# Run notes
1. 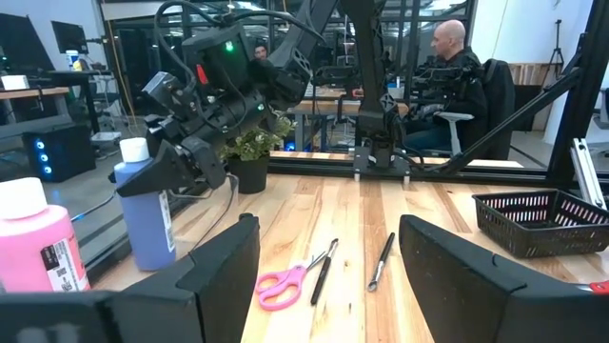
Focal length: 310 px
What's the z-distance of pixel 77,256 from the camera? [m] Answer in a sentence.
The photo places pixel 77,256 at a depth of 0.255 m.
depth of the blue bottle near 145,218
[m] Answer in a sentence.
The camera sees the blue bottle near 145,218 at a depth of 0.361 m.
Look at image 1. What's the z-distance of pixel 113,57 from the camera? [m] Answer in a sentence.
The distance from the camera to pixel 113,57 comes out to 3.903 m.
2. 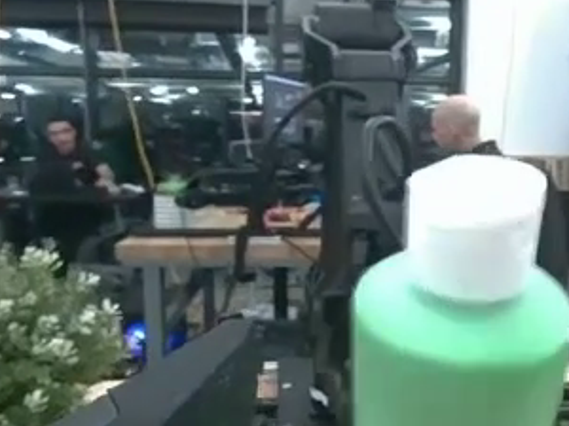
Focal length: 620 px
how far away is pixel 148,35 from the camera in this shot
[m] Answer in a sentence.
The distance between the lens and pixel 148,35 is 4.000 m.
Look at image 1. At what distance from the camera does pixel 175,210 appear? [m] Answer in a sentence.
The scene depth at pixel 175,210 is 0.537 m.
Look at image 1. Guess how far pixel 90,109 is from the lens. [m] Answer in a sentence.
From the lens, pixel 90,109 is about 3.652 m away.
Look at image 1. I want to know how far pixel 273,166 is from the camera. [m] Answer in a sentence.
The z-distance from the camera to pixel 273,166 is 0.730 m.
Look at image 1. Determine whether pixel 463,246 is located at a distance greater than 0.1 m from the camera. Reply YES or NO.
NO
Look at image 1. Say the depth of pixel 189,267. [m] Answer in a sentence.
The camera sees pixel 189,267 at a depth of 0.066 m.
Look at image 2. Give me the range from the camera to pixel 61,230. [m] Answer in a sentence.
Looking through the camera, pixel 61,230 is about 3.975 m away.
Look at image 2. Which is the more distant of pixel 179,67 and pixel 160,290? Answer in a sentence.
When pixel 179,67 and pixel 160,290 are compared by camera distance, the farther is pixel 179,67.
